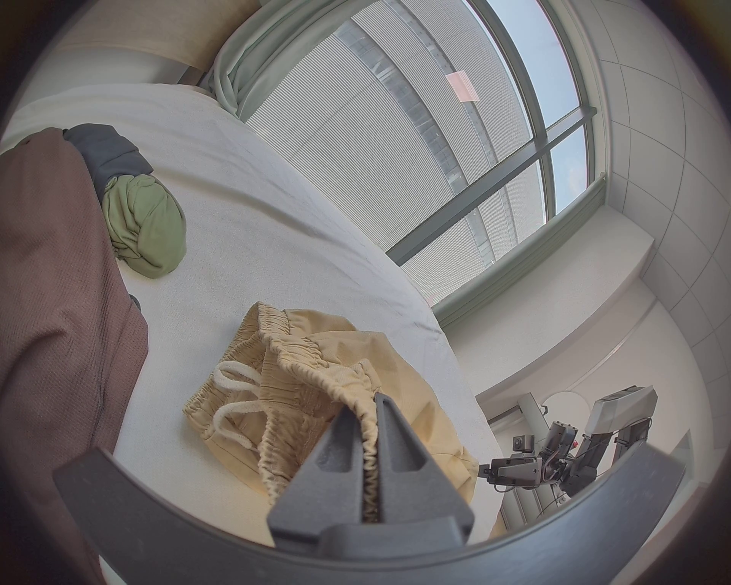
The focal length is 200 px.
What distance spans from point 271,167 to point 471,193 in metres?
1.307

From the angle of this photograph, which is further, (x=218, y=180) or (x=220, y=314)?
(x=218, y=180)

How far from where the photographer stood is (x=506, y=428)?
1.717 metres

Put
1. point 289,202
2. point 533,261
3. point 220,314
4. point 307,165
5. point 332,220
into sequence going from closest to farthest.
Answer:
point 220,314, point 289,202, point 332,220, point 307,165, point 533,261

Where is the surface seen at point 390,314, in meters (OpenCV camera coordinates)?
(0.079, 0.067, 0.623)

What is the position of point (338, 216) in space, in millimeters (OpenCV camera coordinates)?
(-129, -371, 924)

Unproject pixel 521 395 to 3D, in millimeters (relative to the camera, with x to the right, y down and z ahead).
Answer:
(1772, 1166, 1705)

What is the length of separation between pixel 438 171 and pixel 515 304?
4.917 ft

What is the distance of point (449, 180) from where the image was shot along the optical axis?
121.2 cm

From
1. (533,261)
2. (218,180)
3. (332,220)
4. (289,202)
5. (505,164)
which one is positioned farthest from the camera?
(533,261)

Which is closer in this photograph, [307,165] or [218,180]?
[218,180]

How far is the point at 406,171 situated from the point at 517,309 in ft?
5.481

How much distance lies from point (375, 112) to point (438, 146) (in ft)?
1.480

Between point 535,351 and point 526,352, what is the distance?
0.090 metres

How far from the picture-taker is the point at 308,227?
20.29 inches

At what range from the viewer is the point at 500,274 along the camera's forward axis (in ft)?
5.353

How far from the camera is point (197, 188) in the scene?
9.52 inches

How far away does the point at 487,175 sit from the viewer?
46.79 inches

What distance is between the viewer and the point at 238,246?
0.267 meters

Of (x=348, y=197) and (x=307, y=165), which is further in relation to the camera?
(x=348, y=197)

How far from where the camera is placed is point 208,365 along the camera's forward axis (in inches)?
5.81

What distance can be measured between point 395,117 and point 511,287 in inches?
74.15

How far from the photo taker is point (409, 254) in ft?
4.670
